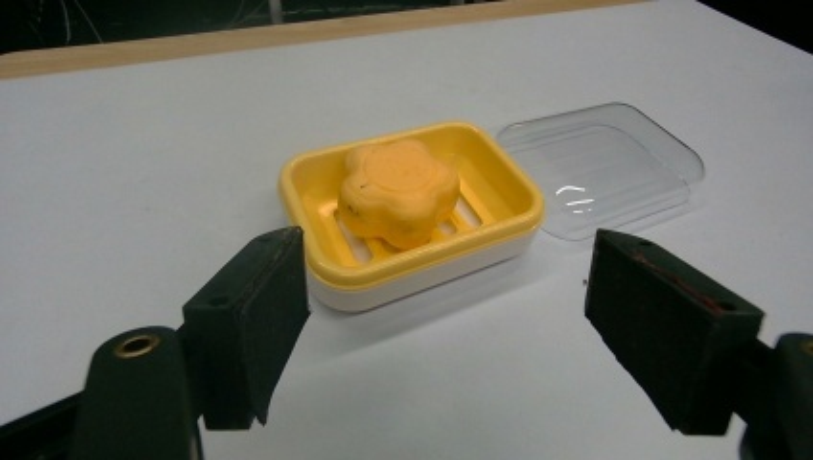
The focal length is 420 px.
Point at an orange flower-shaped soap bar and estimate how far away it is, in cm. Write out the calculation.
Pixel: (399, 192)
Edge pixels: (343, 182), (455, 203)
Size in the image = sqrt((455 - 343)^2 + (203 - 182)^2) = 114 px
Actual size ≈ 5.9 cm
Distance = focal length * actual size / size in the image = 420 * 5.9 / 114 = 21.7 cm
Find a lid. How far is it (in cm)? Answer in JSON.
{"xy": [614, 169], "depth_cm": 30.2}
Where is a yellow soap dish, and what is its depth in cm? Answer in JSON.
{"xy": [365, 273], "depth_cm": 18.4}
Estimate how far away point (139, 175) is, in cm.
26.1
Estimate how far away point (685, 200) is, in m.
0.286
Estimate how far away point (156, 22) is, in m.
1.665
